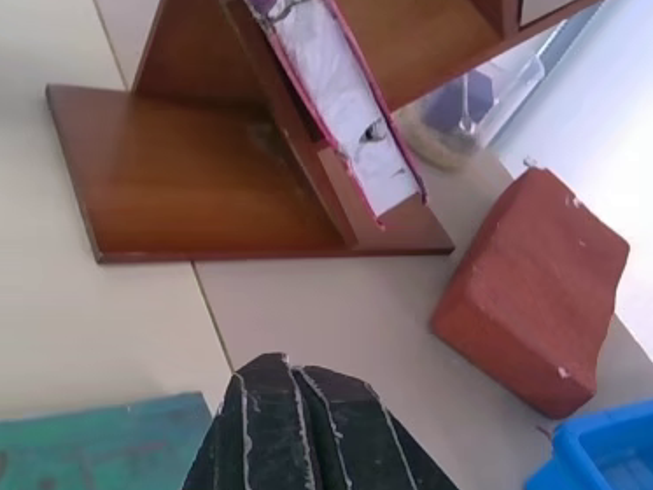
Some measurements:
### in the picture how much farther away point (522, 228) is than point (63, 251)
19.5 centimetres farther.

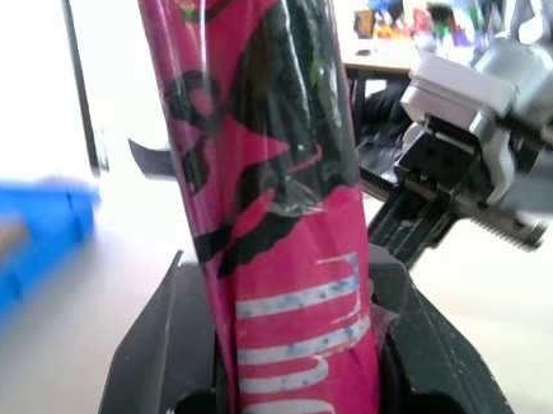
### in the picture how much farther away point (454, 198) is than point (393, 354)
21.5 centimetres farther.

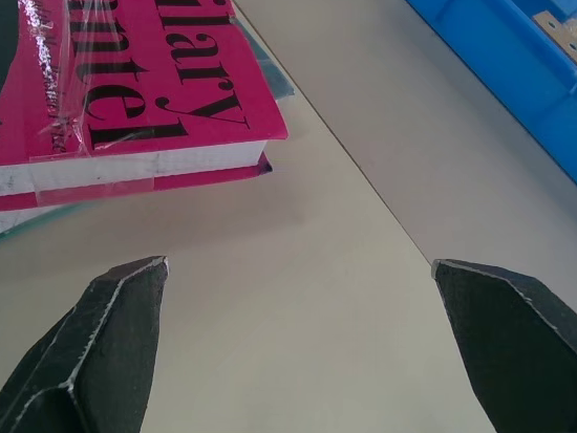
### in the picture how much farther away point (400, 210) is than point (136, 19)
8.7 centimetres farther.

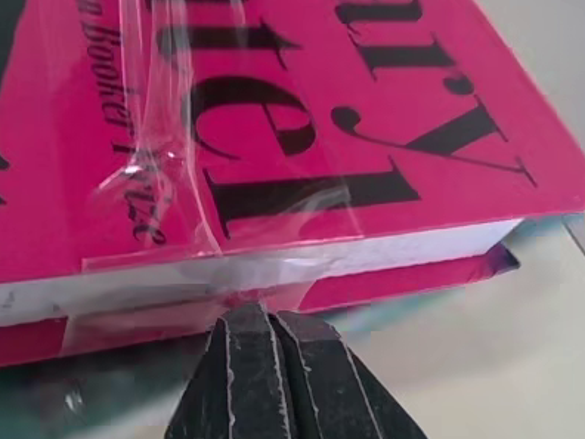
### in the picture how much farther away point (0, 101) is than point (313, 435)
3.4 centimetres farther.

